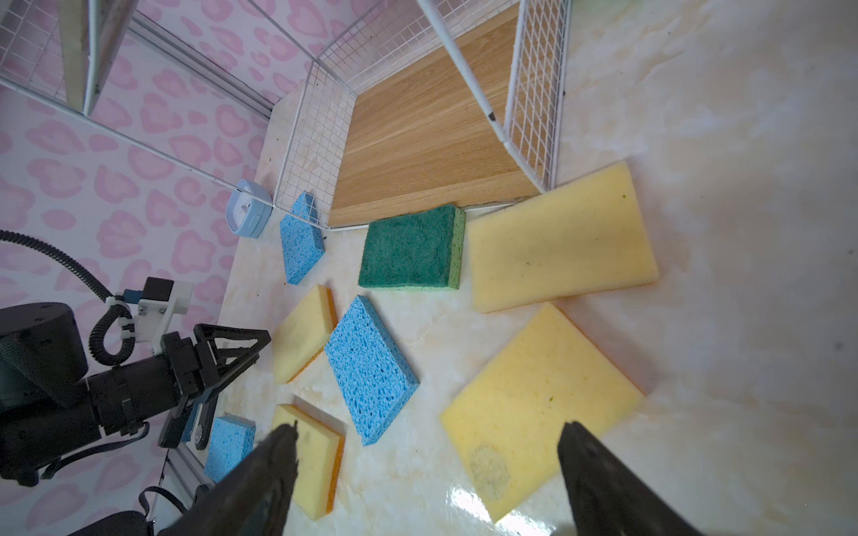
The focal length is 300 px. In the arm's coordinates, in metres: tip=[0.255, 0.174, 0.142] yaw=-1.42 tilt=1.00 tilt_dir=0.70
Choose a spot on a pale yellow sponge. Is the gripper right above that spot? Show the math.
Pale yellow sponge: pixel (549, 382)
Where the gripper would land: (549, 414)
Gap right in the image ~ 0.002 m
Gap up in the image ~ 0.017 m
Image right, in the arm's axes = (cos(yaw), sin(yaw)) = (cos(-1.42), sin(-1.42)) = (0.150, -0.989)
Image up, in the arm's axes = (-sin(yaw), cos(yaw)) = (0.989, 0.150)
Move = gap right * image right + gap up * image up = 0.002 * (0.150, -0.989) + 0.017 * (0.989, 0.150) = (0.017, 0.001) m
New position = tip + move = (0.255, 0.174) + (0.017, 0.001) = (0.272, 0.175) m
Distance to move = sqrt(0.017**2 + 0.001**2) = 0.017 m
Lined up (within 0.02 m)? 0.017 < 0.02, so yes
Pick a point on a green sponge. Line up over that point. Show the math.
Green sponge: pixel (412, 246)
Where the gripper would land: (549, 414)
Gap right in the image ~ -0.112 m
Gap up in the image ~ 0.130 m
Image right, in the arm's axes = (cos(yaw), sin(yaw)) = (cos(-1.42), sin(-1.42)) = (0.150, -0.989)
Image up, in the arm's axes = (-sin(yaw), cos(yaw)) = (0.989, 0.150)
Move = gap right * image right + gap up * image up = -0.112 * (0.150, -0.989) + 0.130 * (0.989, 0.150) = (0.112, 0.130) m
New position = tip + move = (0.255, 0.174) + (0.112, 0.130) = (0.367, 0.304) m
Distance to move = sqrt(0.112**2 + 0.130**2) = 0.172 m
Lined up before moving (within 0.02 m)? 0.172 >= 0.02, so no
